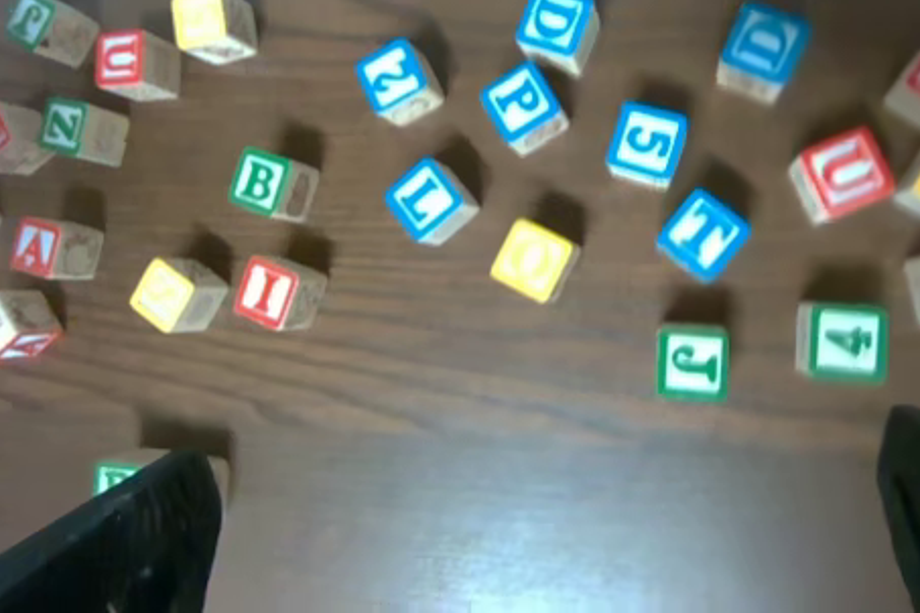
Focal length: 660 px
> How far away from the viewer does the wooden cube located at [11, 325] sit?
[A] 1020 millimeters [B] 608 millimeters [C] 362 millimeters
C
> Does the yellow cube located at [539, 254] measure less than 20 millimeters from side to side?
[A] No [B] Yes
A
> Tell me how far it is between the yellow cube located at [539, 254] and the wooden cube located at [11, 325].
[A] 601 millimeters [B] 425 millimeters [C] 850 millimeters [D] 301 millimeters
D
